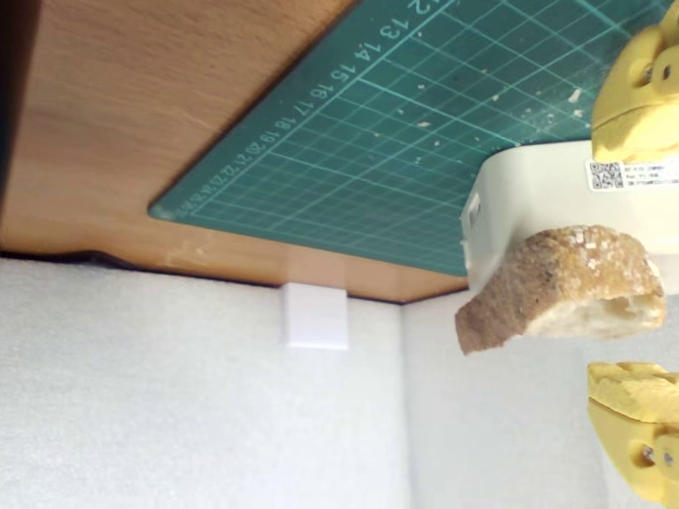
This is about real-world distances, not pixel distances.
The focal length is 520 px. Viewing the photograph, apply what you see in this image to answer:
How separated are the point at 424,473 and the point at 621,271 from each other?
436mm

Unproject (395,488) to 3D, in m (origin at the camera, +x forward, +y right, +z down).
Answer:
(0.582, 0.062, 0.260)

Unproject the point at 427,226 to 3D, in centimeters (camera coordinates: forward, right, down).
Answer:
(39.8, 6.6, -2.1)

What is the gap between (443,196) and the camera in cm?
34.4

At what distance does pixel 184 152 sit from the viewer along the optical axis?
10.98 inches

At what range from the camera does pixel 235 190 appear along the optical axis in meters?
0.32

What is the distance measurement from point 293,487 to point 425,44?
0.43 m

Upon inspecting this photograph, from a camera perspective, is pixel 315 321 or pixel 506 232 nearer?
pixel 506 232

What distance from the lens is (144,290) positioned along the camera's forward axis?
46.2 centimetres

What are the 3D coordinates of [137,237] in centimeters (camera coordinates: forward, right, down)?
(40.1, -15.8, -1.4)

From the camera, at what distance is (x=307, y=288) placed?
1.850ft

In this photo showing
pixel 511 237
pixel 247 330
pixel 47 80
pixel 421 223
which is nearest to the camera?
pixel 47 80

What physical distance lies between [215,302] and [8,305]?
17.5 centimetres

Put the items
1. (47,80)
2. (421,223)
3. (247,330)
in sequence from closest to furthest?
1. (47,80)
2. (421,223)
3. (247,330)

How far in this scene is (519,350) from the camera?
52.7cm

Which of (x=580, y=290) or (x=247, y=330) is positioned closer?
(x=580, y=290)

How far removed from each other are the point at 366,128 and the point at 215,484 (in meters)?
0.35

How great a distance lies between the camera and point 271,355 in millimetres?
527

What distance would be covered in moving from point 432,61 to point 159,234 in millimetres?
264

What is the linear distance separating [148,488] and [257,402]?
0.12 m

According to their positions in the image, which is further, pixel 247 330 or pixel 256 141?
pixel 247 330

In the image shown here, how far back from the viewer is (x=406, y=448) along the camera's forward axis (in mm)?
608

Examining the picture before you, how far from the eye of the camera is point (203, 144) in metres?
0.27
